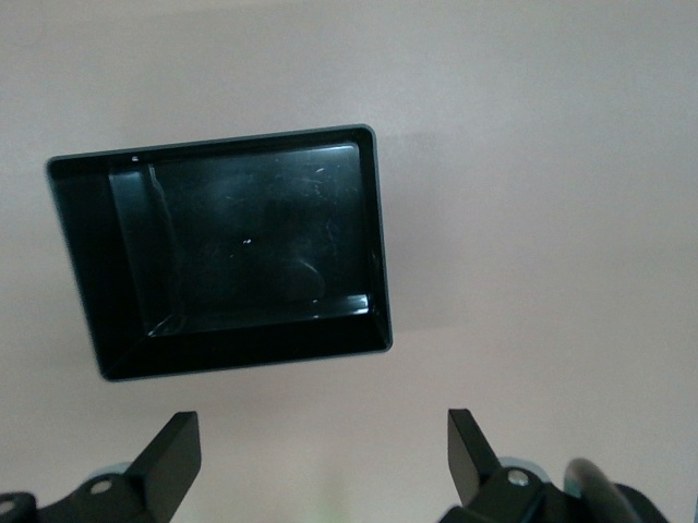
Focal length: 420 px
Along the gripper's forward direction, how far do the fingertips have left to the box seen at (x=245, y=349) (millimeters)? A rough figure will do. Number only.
332

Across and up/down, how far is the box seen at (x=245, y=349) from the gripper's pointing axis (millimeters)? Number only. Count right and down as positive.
-112, 82

